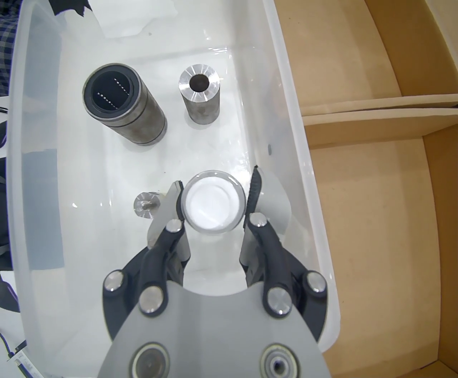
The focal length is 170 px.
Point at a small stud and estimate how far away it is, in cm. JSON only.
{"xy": [144, 204], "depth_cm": 14.6}
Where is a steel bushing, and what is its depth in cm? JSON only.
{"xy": [199, 95], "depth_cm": 15.3}
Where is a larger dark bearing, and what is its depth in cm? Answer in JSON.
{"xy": [125, 105], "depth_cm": 13.3}
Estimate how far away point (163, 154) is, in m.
0.20
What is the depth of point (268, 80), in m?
0.13
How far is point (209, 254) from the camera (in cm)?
19.4
